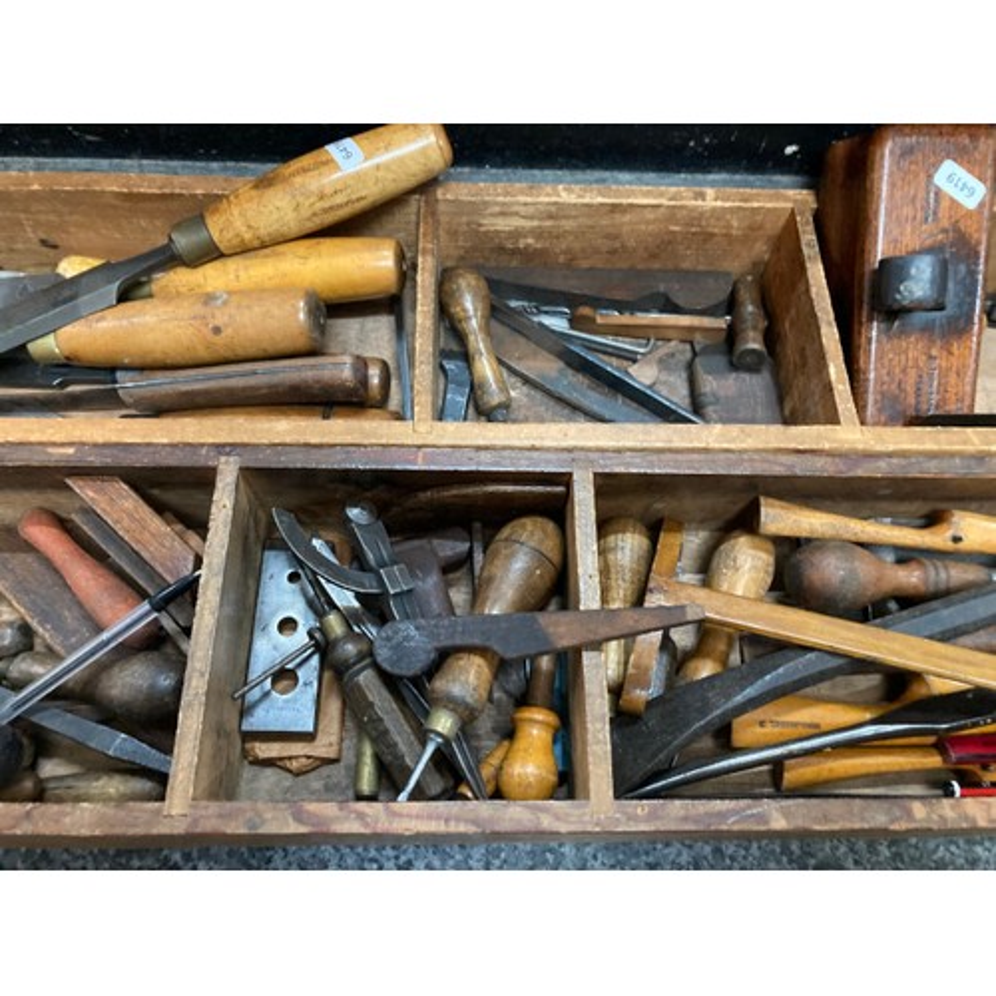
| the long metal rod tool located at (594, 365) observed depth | 552 mm |
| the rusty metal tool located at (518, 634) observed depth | 448 mm |
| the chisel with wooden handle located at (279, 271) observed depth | 520 mm |
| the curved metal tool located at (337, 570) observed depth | 473 mm |
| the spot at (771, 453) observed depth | 490 mm |
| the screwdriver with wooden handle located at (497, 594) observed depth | 481 mm |
